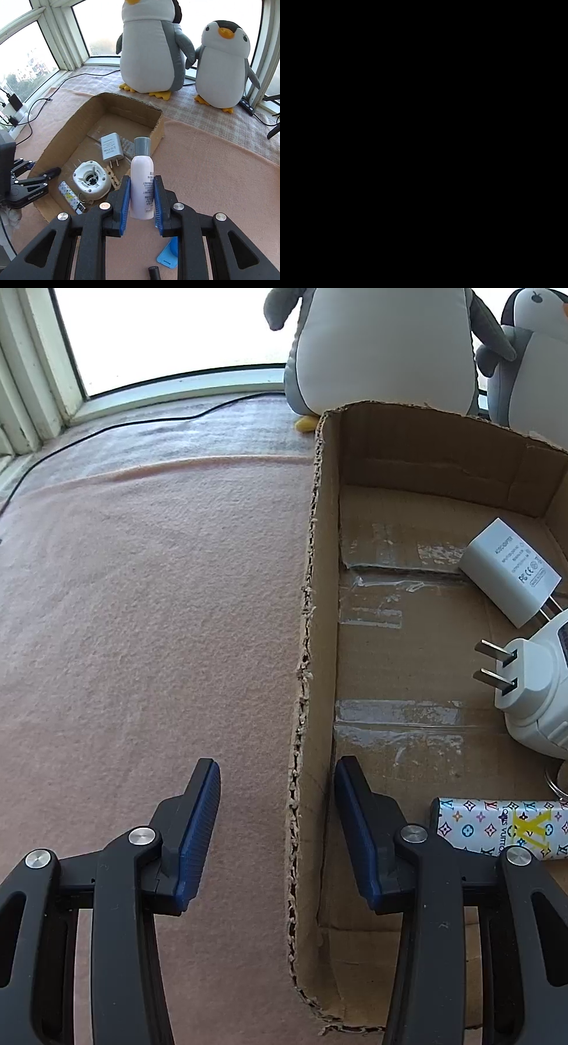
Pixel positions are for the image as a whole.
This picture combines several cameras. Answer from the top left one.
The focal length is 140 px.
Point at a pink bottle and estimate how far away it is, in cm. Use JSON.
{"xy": [142, 188], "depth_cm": 10.5}
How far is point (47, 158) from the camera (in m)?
0.234
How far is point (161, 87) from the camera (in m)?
0.320
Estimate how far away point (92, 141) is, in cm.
29.3
